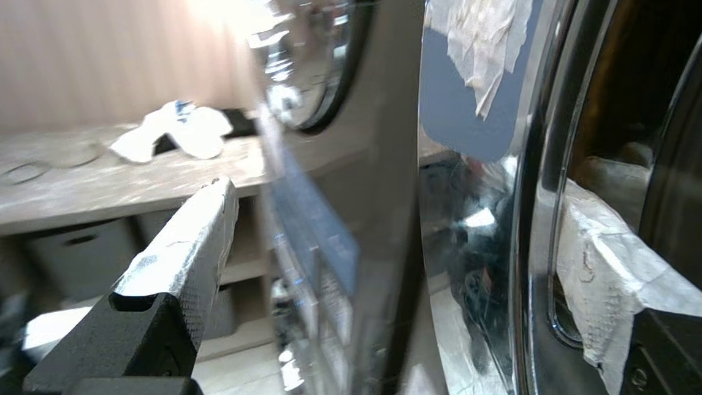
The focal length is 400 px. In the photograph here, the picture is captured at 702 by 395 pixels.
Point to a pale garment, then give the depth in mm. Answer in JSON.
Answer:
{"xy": [174, 131], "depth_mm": 1389}

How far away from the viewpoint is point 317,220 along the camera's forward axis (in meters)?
0.539

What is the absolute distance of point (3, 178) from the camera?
1.189 meters

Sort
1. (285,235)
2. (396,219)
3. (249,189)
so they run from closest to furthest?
1. (396,219)
2. (285,235)
3. (249,189)

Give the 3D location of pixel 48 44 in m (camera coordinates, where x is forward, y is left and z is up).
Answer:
(1.268, 0.957, 0.484)

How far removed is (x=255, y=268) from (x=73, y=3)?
3.351ft

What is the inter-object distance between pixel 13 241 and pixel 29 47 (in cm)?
61.6

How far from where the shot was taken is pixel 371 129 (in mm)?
351

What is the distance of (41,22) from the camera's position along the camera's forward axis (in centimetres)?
123.3

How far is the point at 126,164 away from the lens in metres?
1.270

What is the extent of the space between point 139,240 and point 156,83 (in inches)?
23.24

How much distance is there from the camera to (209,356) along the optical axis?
5.308 feet

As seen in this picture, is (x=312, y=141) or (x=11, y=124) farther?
(x=11, y=124)

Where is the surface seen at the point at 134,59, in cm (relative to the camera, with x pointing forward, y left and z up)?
(139.2, 75.1, 47.8)

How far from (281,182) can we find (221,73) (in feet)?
3.417

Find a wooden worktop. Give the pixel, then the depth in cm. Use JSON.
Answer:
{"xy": [81, 189], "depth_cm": 116.4}

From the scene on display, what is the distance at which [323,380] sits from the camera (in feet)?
2.499

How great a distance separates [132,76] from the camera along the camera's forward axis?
141.4 cm

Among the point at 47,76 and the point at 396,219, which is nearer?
the point at 396,219
